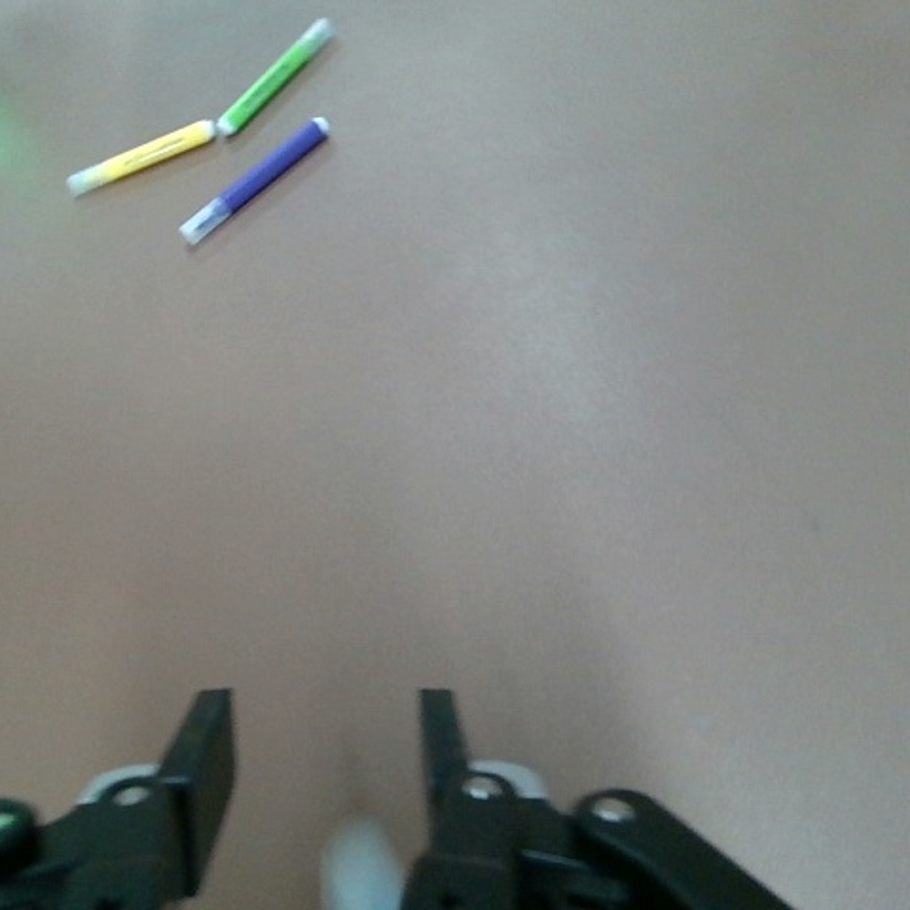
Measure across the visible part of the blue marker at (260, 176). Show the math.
Physical size ≈ 13.4 cm
Endpoints: (184, 238), (327, 122)
Apparent size = sqrt((327 - 184)^2 + (238 - 122)^2) = 184 px
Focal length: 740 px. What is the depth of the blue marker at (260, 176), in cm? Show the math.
Depth = focal length * physical size / apparent size = 740 * 13.4 / 184 = 53.9 cm
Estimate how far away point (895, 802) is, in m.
0.242
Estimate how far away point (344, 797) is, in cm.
30.0
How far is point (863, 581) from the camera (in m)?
0.279
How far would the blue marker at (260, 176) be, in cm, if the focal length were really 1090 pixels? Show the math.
Depth = focal length * physical size / apparent size = 1090 * 13.4 / 184 = 79.4 cm
